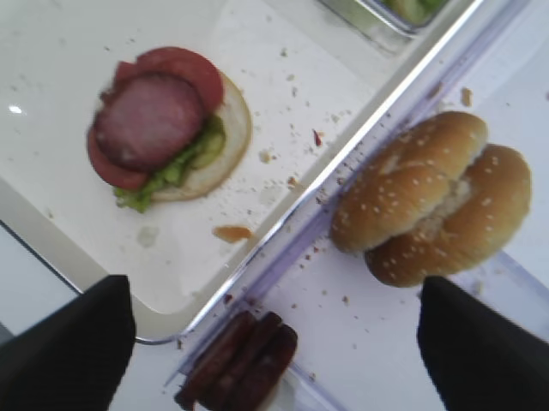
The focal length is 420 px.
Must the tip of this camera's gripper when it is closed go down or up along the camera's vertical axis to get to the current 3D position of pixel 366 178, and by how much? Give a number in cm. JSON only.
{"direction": "up", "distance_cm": 3.9}

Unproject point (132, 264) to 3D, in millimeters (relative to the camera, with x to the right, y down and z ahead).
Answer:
(-89, 44, 259)

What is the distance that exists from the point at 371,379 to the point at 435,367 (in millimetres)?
158

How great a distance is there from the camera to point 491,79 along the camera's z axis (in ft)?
0.82

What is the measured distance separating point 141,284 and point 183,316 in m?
0.03

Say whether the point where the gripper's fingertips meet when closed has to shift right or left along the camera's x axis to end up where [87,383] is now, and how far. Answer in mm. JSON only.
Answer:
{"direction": "left", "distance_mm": 42}

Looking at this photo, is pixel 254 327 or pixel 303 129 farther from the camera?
pixel 303 129

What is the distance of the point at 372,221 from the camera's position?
174mm

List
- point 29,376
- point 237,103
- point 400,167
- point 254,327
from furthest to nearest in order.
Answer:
point 237,103
point 254,327
point 400,167
point 29,376

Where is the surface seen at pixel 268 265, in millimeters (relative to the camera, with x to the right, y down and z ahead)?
(-5, 45, 256)

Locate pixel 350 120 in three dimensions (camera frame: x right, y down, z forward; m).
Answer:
(0.044, -0.044, 0.253)

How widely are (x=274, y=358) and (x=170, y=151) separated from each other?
0.12 metres

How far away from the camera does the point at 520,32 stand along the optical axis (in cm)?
25.0

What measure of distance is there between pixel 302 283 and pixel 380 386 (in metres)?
0.08

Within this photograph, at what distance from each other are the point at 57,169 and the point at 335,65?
7.25 inches

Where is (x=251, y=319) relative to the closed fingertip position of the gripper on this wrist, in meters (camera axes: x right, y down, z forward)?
(-0.013, 0.033, 0.098)

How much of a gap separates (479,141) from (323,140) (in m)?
0.10

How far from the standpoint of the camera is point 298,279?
10.03 inches

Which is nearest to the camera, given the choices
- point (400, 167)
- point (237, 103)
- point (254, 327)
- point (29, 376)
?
point (29, 376)

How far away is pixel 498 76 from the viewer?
0.25m

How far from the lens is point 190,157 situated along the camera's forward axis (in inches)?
9.36

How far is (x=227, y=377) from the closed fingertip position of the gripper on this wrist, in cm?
9.7

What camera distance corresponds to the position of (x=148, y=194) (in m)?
0.24

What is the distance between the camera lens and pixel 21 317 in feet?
0.86

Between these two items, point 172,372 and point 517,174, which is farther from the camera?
point 172,372

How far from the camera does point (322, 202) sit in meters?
0.26

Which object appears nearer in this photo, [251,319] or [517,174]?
[517,174]
